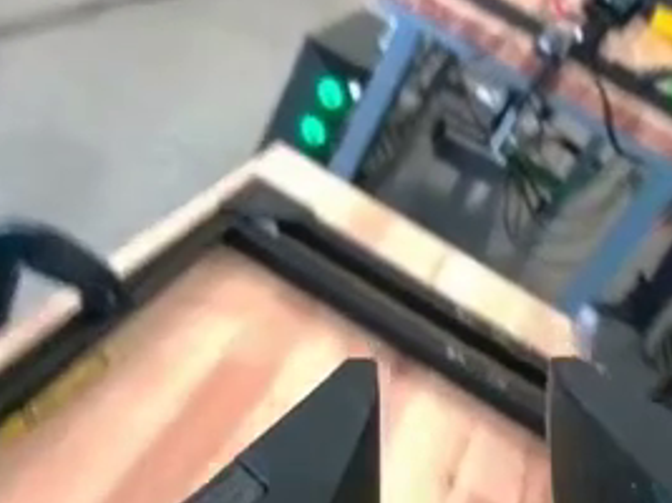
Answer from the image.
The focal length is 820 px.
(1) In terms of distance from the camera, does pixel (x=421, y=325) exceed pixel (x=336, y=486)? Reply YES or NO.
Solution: YES
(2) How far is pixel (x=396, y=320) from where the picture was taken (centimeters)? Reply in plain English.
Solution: 62.0 cm from the camera.
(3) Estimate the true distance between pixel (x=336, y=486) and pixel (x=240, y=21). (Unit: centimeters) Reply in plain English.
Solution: Around 356.1 cm.
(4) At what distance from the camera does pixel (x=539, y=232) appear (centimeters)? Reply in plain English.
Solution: Looks like 280.2 cm.
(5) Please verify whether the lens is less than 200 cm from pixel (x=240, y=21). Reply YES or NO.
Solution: NO
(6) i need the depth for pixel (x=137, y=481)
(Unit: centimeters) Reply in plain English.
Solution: The depth is 43.7 cm.
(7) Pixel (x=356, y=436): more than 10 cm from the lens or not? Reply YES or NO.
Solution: NO
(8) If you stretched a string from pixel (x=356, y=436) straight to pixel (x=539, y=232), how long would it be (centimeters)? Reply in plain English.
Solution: It's about 281.3 cm.
